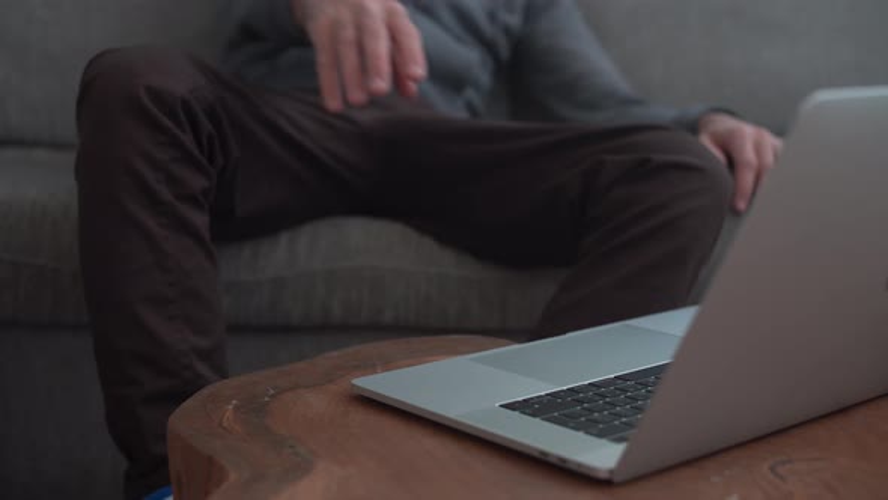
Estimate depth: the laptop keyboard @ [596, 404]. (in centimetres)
115.6 centimetres
